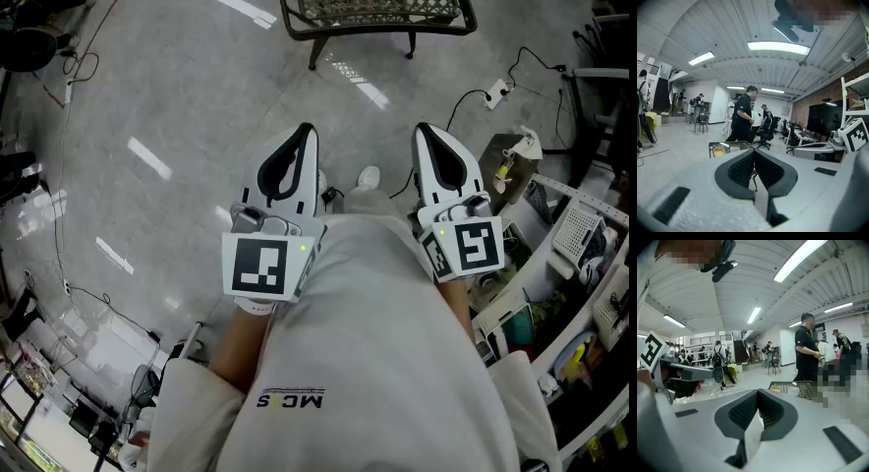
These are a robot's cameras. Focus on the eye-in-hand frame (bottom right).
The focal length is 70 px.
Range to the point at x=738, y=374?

3.55 meters

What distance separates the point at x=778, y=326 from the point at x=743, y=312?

2.41 meters

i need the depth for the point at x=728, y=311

2.48 meters

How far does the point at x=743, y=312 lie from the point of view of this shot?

2.66 meters

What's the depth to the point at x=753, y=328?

4.40 meters

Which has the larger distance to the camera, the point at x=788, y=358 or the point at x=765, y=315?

the point at x=788, y=358

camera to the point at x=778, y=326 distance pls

3.93 meters

